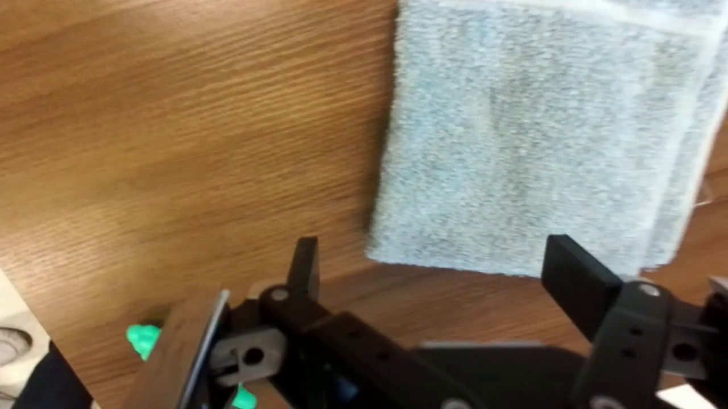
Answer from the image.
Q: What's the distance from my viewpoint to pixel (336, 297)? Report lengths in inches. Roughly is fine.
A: approximately 10 in
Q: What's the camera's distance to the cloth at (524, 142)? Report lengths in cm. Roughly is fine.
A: approximately 21 cm
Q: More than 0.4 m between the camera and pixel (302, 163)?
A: no
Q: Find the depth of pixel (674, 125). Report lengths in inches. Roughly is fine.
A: approximately 8 in
